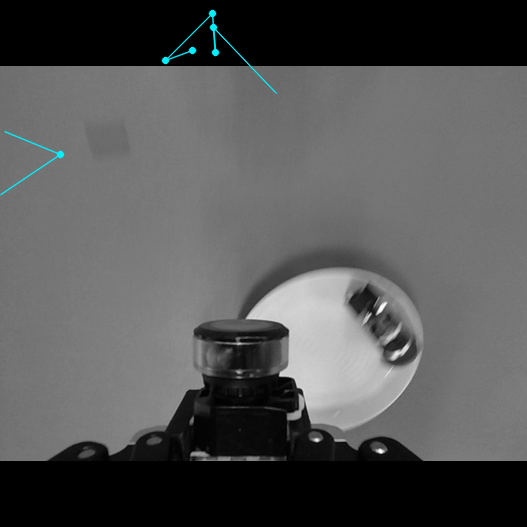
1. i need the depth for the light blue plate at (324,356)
0.358 metres
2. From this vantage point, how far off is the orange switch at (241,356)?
0.123 metres
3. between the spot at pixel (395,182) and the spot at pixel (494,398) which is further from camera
The spot at pixel (494,398)
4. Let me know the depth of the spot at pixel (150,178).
0.290 metres
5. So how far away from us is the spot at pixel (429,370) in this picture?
0.376 metres
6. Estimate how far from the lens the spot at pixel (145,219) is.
0.301 metres
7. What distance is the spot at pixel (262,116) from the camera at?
0.280 metres
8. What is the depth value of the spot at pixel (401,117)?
0.287 metres
